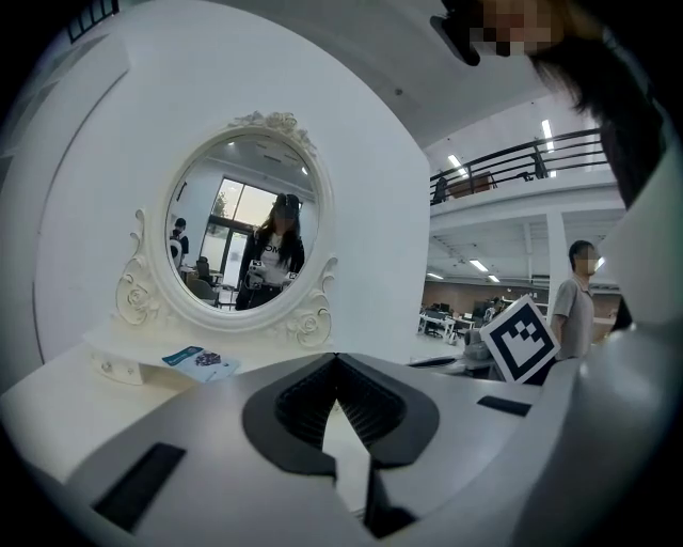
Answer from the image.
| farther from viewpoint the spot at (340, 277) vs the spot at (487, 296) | the spot at (487, 296) |
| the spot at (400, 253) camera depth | 29.3 inches |
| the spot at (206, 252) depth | 15.2 inches |
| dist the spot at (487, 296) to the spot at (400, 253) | 263.7 inches |
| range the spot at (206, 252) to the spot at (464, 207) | 132.7 inches |
